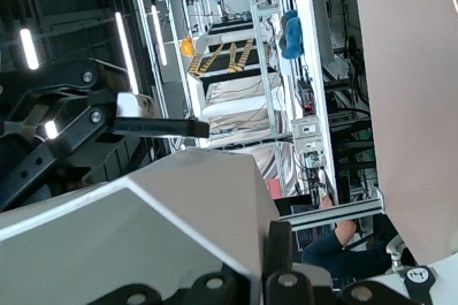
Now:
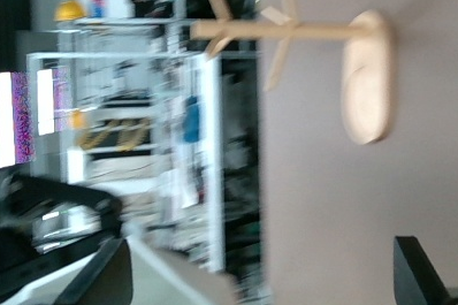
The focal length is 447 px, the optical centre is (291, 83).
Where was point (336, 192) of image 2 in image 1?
[447, 88]
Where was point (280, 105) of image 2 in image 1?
[378, 4]
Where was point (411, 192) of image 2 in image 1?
out of view
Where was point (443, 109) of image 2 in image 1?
out of view
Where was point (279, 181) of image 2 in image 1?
[384, 84]
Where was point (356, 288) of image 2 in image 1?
out of view
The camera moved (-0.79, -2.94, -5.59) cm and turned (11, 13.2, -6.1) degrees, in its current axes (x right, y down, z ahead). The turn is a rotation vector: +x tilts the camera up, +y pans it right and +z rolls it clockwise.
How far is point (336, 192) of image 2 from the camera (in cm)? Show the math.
In image 1: (447, 88)
Lens distortion: small
With the camera's turn undone = (447, 88) rotated by (-11, -13.2, 6.1) degrees = (335, 184)
Parallax in y = 184 - 192 = -8 px, too small to triangulate
Depth by eye ≈ 91.7 cm
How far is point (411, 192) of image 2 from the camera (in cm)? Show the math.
In image 1: out of view, so can't triangulate
Depth by eye ≈ 66.0 cm
